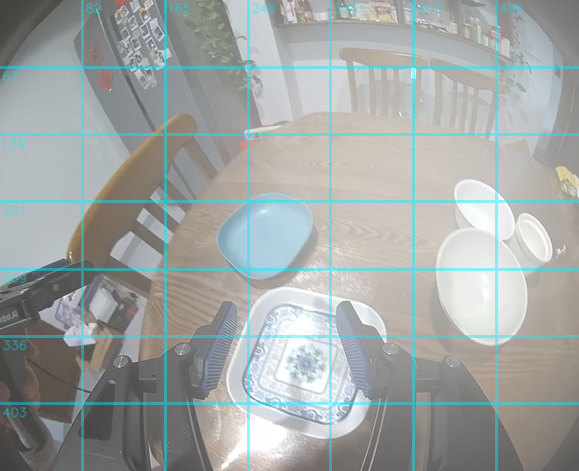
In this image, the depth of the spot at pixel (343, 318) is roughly 106 mm.
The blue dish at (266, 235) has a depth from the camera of 322 mm.
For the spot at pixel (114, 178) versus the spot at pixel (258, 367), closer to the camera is the spot at pixel (258, 367).
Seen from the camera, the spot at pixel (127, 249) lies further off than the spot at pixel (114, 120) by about 437 mm.
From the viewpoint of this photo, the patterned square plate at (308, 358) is 213 mm away.
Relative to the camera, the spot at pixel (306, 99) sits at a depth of 1218 mm.
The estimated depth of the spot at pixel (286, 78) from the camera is 1014 mm.
